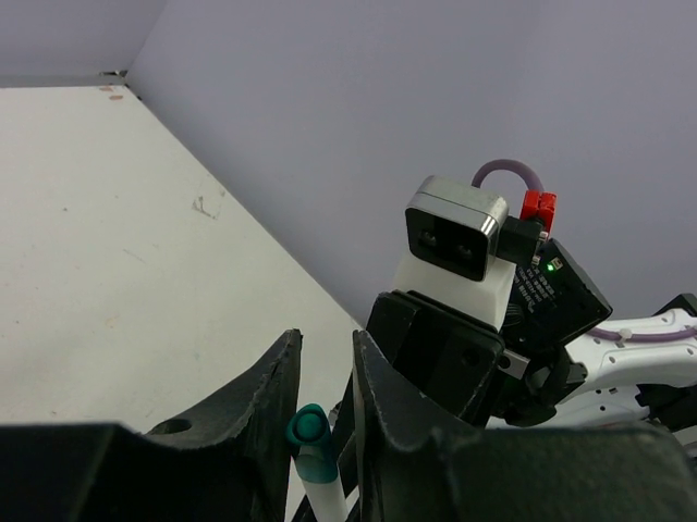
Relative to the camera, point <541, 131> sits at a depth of 63.6 cm.
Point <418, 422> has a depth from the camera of 7.2 cm.
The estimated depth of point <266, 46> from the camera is 69.7 cm.
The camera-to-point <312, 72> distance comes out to 69.4 cm.
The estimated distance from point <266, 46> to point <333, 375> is 54.7 cm.
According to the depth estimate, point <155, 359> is 46.2 cm from the camera.
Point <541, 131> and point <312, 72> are 37.5 cm apart.
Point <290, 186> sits 77.6 cm from the camera.
